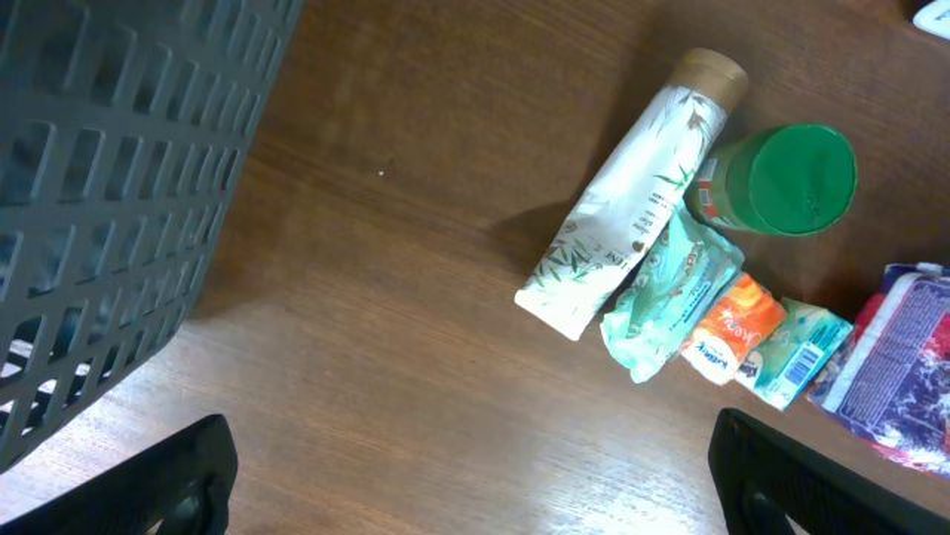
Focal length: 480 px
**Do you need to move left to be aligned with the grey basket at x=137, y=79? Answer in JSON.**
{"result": true}

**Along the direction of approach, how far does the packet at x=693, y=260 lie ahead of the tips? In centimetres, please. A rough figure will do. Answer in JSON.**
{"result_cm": 23}

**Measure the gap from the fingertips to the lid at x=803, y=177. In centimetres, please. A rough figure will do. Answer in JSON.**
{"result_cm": 28}

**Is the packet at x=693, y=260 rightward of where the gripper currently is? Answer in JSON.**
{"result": true}

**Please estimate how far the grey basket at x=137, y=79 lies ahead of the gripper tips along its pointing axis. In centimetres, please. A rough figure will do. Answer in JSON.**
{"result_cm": 11}

